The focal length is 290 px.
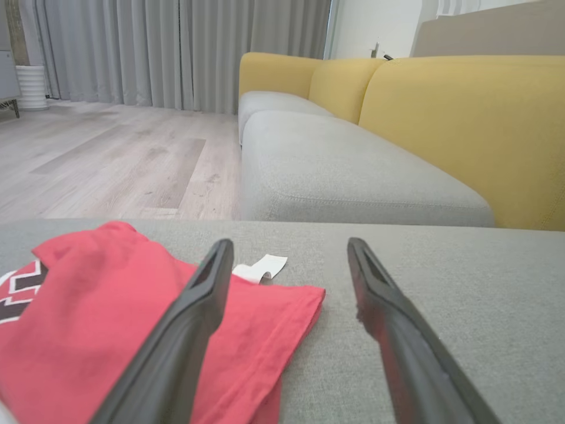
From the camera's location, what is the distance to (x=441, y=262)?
301 mm

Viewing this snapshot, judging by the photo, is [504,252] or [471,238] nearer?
[504,252]

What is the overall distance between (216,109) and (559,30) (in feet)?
10.03

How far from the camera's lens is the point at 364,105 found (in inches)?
58.89

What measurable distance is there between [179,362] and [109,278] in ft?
0.48

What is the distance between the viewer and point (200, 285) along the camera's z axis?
0.08 metres

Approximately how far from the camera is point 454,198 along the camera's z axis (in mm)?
624

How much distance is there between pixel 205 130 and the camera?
2465 millimetres

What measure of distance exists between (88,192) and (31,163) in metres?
0.51

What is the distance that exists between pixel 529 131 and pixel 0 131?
2685 mm

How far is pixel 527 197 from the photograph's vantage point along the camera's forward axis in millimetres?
627

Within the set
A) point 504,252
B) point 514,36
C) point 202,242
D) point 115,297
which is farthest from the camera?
point 514,36

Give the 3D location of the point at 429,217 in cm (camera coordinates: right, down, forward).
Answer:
(30.7, 1.2, 59.3)

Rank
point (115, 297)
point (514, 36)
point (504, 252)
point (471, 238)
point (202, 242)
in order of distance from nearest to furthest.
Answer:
point (115, 297) < point (202, 242) < point (504, 252) < point (471, 238) < point (514, 36)

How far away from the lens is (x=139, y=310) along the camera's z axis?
0.15m

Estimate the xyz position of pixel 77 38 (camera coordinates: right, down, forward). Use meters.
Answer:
(-2.044, -1.732, 2.881)

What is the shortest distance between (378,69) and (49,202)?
1.54m

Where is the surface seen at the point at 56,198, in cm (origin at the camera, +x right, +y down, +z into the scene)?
(-87.3, -5.1, 111.0)

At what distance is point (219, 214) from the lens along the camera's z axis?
44.94 inches

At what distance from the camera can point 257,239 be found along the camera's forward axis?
319 millimetres

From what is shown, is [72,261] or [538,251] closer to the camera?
[72,261]

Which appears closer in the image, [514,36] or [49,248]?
[49,248]
